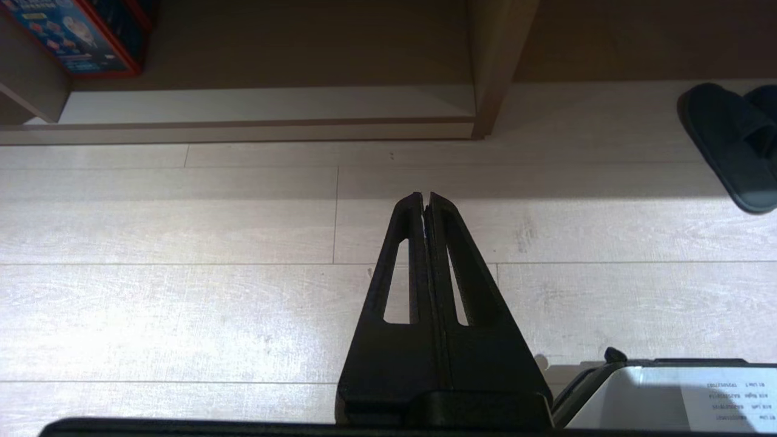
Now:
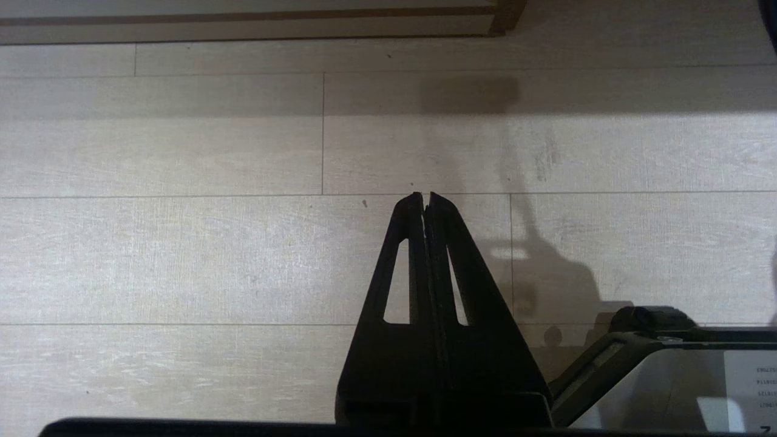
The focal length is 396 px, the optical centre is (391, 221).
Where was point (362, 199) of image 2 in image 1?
[367, 267]
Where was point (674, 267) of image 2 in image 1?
[649, 329]
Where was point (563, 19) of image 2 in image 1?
[530, 128]
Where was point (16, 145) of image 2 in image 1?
[76, 221]
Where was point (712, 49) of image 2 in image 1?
[650, 150]
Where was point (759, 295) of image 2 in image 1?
[731, 355]
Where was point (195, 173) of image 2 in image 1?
[224, 244]
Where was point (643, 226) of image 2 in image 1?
[616, 291]
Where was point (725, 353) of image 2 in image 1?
[677, 371]
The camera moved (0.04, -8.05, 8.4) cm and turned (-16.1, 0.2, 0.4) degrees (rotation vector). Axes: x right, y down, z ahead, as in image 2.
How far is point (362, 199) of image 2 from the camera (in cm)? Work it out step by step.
Match in image 1: (367, 267)
Lens distortion: small
With the camera's turn undone = (367, 267) rotated by (16.1, -0.2, -0.4) degrees = (365, 155)
Disparity in y = 155 - 199 = -44 px
Pixels from centre = 155 - 221 = -66 px
Depth = (focal length * move down - pixels from centre * move ahead) / disparity = (396 * (-8.05) - (-66) * 8.4) / (-44) = (-3187.8 - (-554.4)) / (-44) = -2633.4 / (-44) = 59.9 cm
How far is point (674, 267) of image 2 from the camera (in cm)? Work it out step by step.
Match in image 1: (649, 329)
Lens distortion: small
With the camera's turn undone = (649, 329) rotated by (16.1, -0.2, -0.4) degrees = (639, 213)
Disparity in y = 213 - 267 = -54 px
Pixels from centre = 213 - 221 = -8 px
Depth = (focal length * move down - pixels from centre * move ahead) / disparity = (396 * (-8.05) - (-8) * 8.4) / (-54) = (-3187.8 - (-67.2)) / (-54) = -3120.6 / (-54) = 57.8 cm
